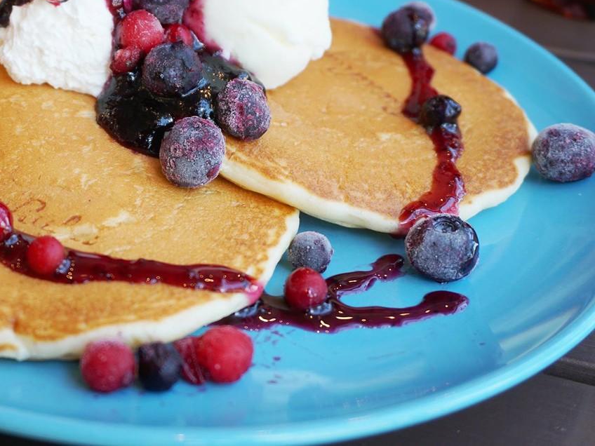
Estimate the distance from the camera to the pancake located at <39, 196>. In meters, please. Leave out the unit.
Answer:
0.307
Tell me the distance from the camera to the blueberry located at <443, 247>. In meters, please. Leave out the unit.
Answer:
0.300
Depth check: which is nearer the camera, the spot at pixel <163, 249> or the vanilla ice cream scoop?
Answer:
spot at pixel <163, 249>
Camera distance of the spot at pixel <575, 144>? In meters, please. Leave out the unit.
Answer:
0.336
